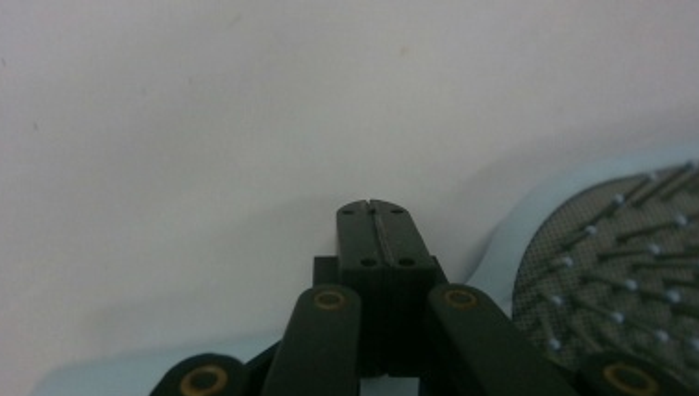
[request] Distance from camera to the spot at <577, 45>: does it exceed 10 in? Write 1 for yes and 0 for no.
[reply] 0
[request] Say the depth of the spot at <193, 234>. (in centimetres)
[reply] 12.8 cm
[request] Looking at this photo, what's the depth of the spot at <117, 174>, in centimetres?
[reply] 13.1 cm
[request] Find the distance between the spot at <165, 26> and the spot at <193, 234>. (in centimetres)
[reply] 7.3 cm
